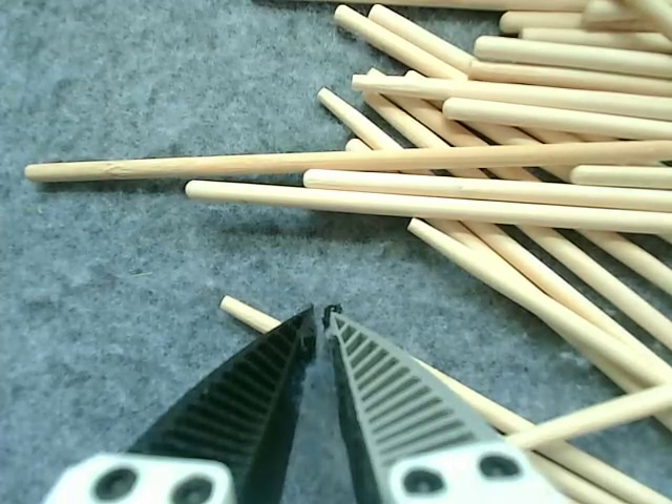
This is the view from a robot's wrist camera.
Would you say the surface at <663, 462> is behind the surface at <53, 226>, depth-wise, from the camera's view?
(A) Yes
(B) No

B

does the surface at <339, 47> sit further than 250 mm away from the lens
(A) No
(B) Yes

A

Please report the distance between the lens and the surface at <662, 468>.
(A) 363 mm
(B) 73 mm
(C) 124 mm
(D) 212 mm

C

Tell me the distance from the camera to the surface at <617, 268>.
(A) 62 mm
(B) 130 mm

B

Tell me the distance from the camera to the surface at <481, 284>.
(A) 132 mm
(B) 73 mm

A

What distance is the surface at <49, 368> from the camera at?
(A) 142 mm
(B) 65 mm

A

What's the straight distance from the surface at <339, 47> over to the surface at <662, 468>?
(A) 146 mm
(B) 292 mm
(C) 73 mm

A

